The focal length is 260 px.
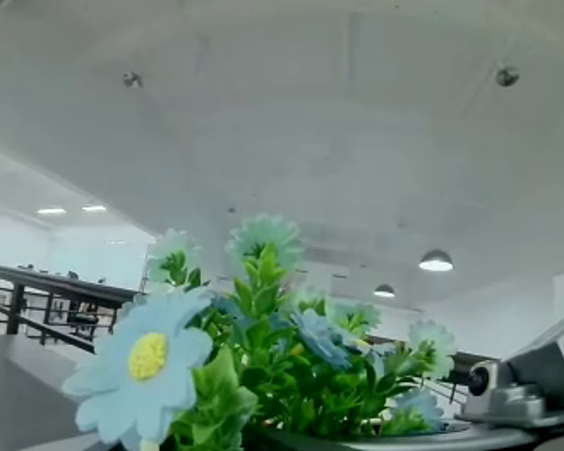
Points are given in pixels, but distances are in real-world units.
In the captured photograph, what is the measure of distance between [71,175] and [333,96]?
3.296 metres

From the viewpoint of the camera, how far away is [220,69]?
295.4cm

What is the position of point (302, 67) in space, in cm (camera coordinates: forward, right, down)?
(294.7, 30.4, -175.3)

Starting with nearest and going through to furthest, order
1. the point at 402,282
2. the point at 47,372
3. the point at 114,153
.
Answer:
the point at 47,372
the point at 114,153
the point at 402,282

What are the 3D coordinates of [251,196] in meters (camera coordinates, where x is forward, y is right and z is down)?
(5.406, -0.604, -0.597)

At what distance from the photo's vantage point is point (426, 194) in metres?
4.647

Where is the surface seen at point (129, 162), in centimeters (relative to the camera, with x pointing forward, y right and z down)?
(339.9, -210.7, -103.6)

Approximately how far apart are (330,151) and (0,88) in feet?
13.670

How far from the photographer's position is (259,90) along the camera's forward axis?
3254 millimetres

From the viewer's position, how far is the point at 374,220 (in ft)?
18.661

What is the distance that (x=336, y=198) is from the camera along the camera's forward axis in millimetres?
5180

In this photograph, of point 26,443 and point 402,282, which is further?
point 402,282

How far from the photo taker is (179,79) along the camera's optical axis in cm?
303.6

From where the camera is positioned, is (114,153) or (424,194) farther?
(424,194)

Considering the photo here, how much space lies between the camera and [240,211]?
5817mm

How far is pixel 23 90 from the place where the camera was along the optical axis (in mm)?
1800

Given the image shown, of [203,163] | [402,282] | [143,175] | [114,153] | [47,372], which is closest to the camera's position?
[47,372]

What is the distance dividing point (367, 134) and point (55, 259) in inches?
261.77

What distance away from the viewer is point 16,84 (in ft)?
5.638

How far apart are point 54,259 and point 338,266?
717.3 centimetres

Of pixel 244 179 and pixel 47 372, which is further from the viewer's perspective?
pixel 244 179

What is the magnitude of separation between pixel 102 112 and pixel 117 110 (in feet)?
0.849

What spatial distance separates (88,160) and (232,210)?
3.368 m
